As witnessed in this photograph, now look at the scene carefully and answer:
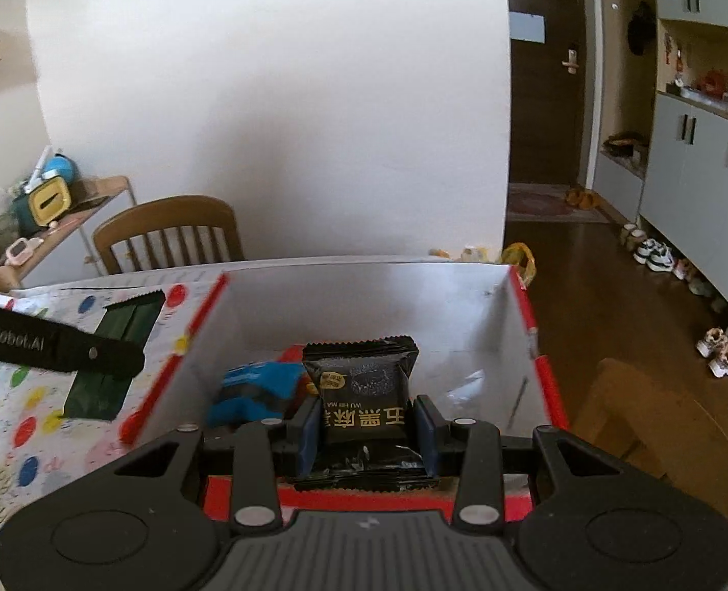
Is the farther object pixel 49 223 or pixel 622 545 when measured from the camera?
pixel 49 223

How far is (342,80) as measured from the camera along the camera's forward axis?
0.96 meters

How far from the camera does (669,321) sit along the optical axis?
137.9 cm

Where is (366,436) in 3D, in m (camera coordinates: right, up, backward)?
(0.001, -0.047, -0.122)

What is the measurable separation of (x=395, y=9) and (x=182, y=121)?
0.72 m

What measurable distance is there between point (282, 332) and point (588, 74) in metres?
2.85

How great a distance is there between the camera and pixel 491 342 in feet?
1.22

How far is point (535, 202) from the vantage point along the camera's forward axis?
2.43m

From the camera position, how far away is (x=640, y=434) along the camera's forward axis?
0.971 feet

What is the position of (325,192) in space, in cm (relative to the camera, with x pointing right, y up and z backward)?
(-12.2, 32.6, -117.4)

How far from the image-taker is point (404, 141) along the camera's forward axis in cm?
106.9

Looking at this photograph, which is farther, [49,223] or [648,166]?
[648,166]

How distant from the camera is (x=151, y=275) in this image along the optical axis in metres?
0.59

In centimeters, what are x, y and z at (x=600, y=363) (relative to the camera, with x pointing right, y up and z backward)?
(25.2, -7.0, -34.6)

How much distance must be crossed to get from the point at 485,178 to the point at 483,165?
0.147 ft

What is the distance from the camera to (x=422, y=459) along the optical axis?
107mm

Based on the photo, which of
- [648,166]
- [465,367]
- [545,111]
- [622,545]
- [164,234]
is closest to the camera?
[622,545]

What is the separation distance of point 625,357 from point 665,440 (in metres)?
1.28

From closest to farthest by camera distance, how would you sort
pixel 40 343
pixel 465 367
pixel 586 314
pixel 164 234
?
pixel 40 343, pixel 465 367, pixel 164 234, pixel 586 314

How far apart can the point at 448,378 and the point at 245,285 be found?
21.9 cm

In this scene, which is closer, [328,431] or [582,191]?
[328,431]

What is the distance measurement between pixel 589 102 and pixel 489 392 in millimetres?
2761

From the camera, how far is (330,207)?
47.51 inches
